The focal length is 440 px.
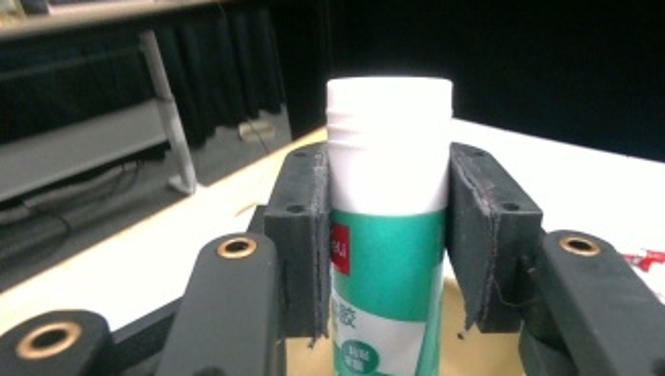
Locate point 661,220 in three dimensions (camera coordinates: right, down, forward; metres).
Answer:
(0.261, 0.025, 0.329)

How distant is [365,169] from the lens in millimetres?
96

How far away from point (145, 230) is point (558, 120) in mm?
744

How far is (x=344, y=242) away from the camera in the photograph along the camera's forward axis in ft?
0.331

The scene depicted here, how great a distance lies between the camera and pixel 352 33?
1.199 metres

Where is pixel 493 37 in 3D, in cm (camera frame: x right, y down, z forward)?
(31.9, -29.8, 86.8)

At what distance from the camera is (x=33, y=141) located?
1415 mm

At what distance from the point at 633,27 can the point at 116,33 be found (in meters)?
0.982

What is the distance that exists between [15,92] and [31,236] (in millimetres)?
549

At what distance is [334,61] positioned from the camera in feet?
4.135

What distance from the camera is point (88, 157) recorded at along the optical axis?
1.553m

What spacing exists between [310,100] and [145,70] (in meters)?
0.628

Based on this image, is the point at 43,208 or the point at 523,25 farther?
the point at 43,208

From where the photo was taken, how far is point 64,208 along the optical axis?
5.845ft

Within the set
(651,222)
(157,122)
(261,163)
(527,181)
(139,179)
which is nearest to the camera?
(651,222)

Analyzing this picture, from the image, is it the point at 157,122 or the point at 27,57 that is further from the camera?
the point at 157,122

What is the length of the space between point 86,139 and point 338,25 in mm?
936

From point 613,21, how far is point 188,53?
1.724m

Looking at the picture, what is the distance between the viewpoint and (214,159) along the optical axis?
2.112 m

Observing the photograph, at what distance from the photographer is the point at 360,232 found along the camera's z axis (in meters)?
0.098

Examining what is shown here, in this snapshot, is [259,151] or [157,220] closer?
[157,220]

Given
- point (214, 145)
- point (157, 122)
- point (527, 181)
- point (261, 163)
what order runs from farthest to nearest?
point (214, 145) > point (157, 122) > point (261, 163) > point (527, 181)

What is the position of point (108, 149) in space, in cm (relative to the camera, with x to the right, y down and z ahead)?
(-77.7, -13.3, 159.8)
